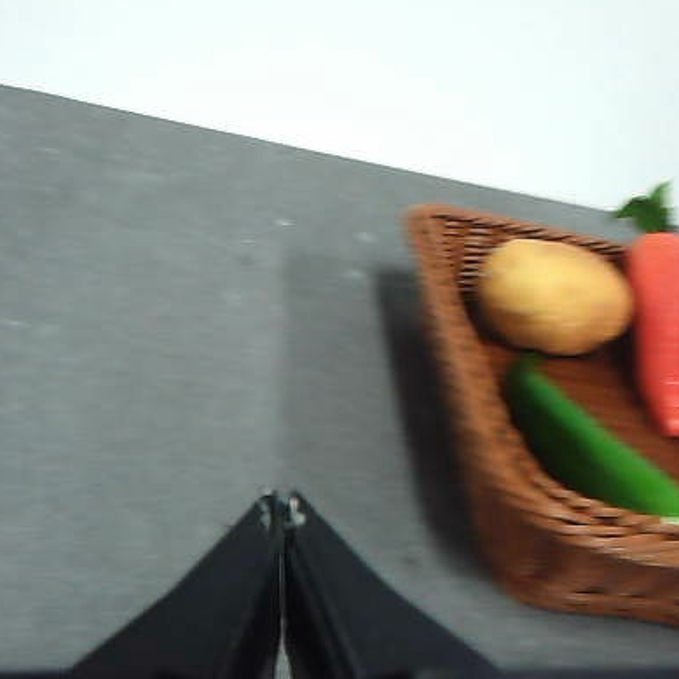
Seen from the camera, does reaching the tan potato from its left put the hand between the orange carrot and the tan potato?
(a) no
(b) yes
a
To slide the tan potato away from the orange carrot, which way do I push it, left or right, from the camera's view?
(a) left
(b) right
a
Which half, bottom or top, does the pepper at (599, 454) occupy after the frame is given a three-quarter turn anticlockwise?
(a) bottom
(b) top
a
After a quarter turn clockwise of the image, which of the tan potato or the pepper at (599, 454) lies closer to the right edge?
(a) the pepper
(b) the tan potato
b
